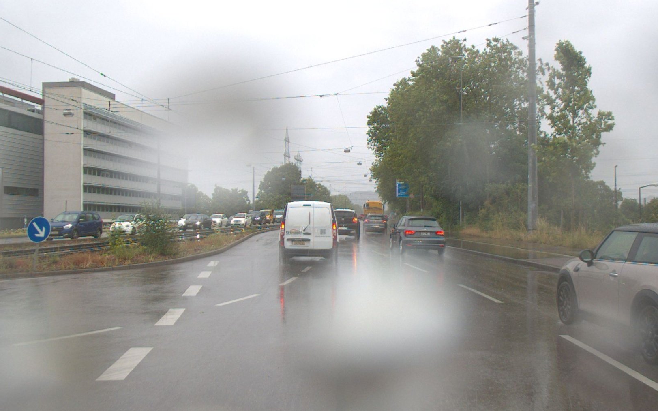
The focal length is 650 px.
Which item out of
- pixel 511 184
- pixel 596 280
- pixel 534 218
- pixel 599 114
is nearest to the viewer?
pixel 596 280

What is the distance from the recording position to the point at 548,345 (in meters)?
7.60

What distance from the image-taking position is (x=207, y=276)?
15.2m

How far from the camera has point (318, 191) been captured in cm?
1857

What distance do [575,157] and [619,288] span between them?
76.8 feet

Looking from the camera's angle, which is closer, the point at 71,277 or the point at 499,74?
the point at 71,277

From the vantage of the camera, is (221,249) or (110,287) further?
(221,249)

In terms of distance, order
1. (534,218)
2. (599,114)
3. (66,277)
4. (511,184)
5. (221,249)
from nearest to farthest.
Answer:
1. (66,277)
2. (221,249)
3. (599,114)
4. (534,218)
5. (511,184)

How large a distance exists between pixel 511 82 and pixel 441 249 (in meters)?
26.7

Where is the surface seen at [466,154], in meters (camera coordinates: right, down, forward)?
(9.04, -3.19, 42.92)

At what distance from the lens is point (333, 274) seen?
18548mm

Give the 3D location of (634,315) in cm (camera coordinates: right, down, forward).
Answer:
(343, 117, 724)

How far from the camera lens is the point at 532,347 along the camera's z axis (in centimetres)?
749

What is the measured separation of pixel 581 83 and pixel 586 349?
23.2 metres

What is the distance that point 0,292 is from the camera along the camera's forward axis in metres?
15.0

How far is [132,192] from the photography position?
53.7 ft

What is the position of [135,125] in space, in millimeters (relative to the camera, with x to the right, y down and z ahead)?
(-4791, -1882, 16359)

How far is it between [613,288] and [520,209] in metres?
29.0

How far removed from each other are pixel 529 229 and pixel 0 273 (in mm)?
24842

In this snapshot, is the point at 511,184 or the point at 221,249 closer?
the point at 221,249

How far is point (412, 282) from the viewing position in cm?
2343

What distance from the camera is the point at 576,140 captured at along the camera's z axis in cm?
2760

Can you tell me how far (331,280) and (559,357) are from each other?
11.7 m
